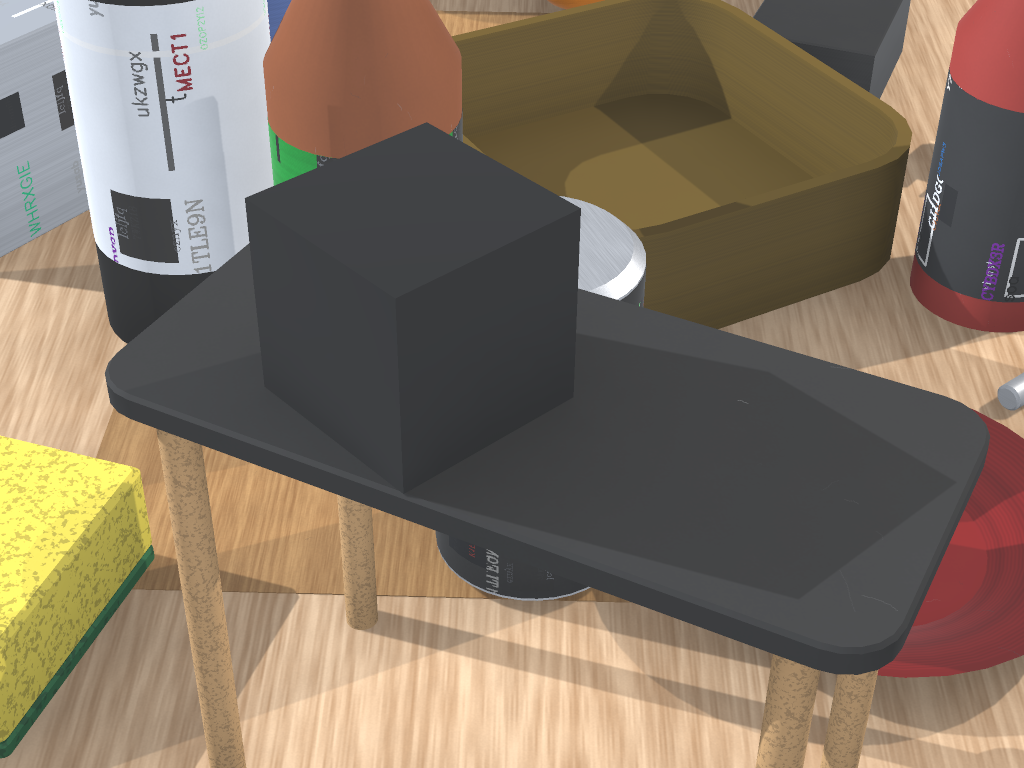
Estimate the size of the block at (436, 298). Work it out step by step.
True size ≈ 8.3 cm
Opposite edges: (263, 371), (579, 239)
Size in pixels = sqrt((579 - 263)^2 + (371 - 239)^2) = 342 px
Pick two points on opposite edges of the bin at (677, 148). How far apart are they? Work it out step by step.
True size ≈ 21.3 cm
Opposite edges: (489, 27), (872, 274)
Size in pixels = sqrt((872 - 489)^2 + (274 - 27)^2) = 456 px
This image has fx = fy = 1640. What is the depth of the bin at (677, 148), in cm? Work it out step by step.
Depth = focal length * true size / size in pixels = 1640 * 21.3 / 456 = 76.6 cm
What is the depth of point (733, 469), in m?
0.373
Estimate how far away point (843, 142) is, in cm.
73.5
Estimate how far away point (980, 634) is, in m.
0.519
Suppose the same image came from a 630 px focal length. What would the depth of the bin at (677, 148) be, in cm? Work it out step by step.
Depth = focal length * true size / size in pixels = 630 * 21.3 / 456 = 29.4 cm
